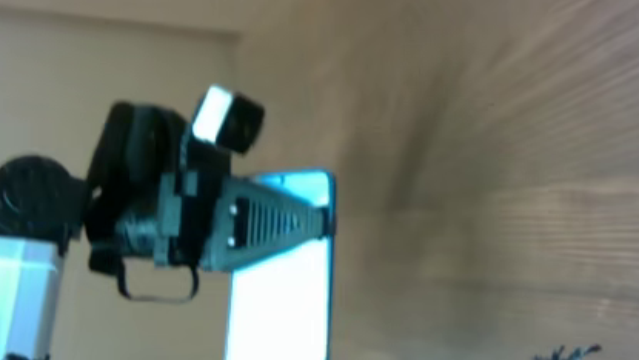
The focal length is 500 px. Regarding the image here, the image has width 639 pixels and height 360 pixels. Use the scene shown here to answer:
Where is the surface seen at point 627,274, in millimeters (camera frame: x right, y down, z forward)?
(201, 62, 331)

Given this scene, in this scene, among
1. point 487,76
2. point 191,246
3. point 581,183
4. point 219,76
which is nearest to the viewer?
point 191,246

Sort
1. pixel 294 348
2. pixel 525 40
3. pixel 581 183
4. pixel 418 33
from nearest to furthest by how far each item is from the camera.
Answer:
pixel 294 348, pixel 581 183, pixel 525 40, pixel 418 33

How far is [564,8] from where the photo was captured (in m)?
0.368

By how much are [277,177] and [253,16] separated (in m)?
0.611

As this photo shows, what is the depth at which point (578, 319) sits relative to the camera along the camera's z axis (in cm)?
36.2

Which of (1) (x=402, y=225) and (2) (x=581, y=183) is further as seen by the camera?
(1) (x=402, y=225)

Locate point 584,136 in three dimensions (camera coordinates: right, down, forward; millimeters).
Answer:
(184, -30, 356)

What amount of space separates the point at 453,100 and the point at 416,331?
0.789 ft

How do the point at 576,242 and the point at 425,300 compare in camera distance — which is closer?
the point at 576,242

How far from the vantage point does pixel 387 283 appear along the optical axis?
0.568 m

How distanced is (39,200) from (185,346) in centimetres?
65.8

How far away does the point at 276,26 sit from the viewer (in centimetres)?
81.8

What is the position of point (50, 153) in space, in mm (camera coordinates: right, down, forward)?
(-485, -49, 877)

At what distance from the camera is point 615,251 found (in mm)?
338

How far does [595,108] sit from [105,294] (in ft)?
2.691

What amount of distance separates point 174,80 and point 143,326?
0.474m

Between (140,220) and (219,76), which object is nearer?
(140,220)

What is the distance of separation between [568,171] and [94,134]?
81.0 cm

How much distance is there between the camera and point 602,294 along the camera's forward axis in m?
0.346

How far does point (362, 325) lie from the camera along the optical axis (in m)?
0.617

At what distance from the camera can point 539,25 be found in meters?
0.386

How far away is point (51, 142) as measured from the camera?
0.881 metres
